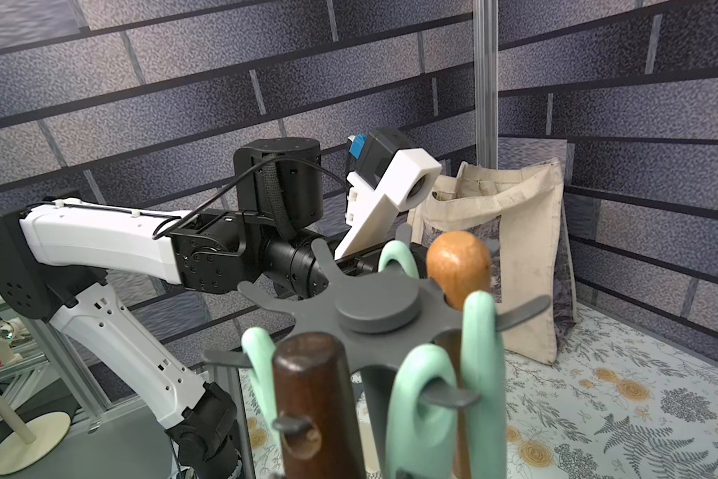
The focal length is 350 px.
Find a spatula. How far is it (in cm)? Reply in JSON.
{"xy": [313, 410], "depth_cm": 7.9}
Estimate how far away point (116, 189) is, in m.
0.63
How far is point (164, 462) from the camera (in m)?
0.61
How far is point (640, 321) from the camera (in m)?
0.67
